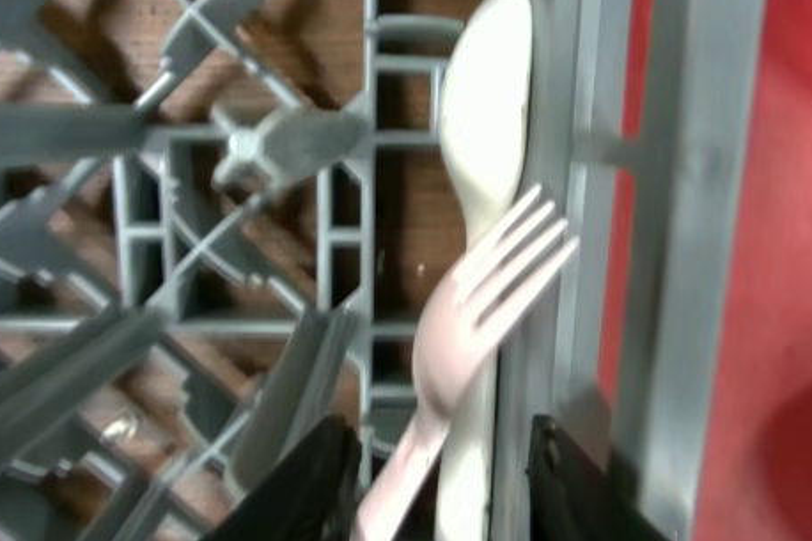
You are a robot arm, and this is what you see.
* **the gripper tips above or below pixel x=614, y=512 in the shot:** above
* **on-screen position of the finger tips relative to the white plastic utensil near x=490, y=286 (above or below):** below
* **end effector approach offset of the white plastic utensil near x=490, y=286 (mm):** 24
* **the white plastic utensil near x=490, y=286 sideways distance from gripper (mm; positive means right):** +10
